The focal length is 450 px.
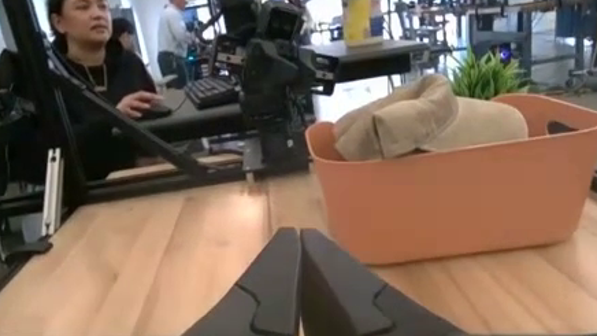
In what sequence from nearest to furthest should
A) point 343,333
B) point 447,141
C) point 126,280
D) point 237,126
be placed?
point 343,333, point 447,141, point 126,280, point 237,126

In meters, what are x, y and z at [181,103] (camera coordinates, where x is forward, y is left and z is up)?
(1.218, 0.329, 0.179)

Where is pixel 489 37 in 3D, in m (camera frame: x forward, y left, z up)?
(4.837, -1.980, 1.359)

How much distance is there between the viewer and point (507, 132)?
0.447 meters

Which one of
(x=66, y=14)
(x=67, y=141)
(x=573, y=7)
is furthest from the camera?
(x=573, y=7)

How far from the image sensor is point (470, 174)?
0.416 m

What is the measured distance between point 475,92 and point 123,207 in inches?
22.47

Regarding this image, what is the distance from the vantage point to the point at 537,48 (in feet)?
15.821

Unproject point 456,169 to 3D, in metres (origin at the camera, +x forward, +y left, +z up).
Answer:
(0.413, -0.141, -0.001)

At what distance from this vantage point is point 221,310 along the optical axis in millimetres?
64

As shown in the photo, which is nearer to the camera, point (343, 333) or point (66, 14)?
point (343, 333)

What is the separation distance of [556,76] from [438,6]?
136.1cm

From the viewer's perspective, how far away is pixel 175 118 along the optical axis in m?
1.056

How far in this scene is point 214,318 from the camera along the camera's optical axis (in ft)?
0.204

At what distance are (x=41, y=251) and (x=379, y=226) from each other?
46.5 cm

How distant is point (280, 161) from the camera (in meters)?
0.754

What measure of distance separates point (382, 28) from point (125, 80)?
816 mm

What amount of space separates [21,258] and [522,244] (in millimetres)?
619

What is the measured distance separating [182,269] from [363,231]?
0.698 ft

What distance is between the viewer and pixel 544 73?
4714 mm

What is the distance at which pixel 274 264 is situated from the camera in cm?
8.2

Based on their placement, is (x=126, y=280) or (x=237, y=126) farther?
(x=237, y=126)

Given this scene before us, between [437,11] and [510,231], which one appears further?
[437,11]
